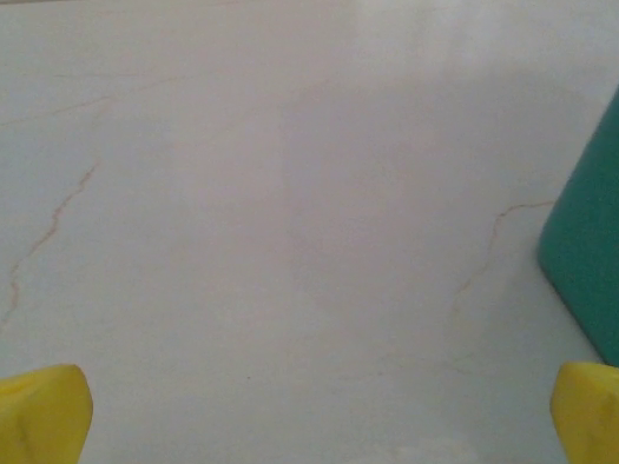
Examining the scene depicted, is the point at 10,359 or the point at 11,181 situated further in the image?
the point at 11,181

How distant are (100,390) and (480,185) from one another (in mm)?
195

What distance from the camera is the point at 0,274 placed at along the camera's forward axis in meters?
0.20

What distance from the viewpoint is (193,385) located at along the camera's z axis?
0.17 metres

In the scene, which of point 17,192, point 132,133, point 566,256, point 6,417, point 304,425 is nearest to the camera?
point 6,417

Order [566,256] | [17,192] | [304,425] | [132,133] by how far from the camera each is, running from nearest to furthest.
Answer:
1. [304,425]
2. [566,256]
3. [17,192]
4. [132,133]

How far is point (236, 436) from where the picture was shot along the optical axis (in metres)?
0.16

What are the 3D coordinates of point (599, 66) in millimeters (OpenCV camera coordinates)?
(205, -117, 319)

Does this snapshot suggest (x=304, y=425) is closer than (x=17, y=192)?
Yes

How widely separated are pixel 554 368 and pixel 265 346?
109mm

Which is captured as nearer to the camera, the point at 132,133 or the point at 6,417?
the point at 6,417

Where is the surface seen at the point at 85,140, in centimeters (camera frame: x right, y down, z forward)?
(-12.5, -5.1, 25.6)

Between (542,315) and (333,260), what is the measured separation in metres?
0.09

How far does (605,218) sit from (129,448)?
0.18 meters

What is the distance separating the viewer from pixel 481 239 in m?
0.21

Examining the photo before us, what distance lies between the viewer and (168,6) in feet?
1.21

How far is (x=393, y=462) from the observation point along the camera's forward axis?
152mm

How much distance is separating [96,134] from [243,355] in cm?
16.3

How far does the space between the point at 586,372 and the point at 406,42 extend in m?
0.30

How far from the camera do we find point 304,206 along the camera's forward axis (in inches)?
8.90

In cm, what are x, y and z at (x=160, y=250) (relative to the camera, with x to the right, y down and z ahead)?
(-6.6, 0.8, 20.7)

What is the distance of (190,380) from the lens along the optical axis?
0.17 meters

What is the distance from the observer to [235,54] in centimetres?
31.9
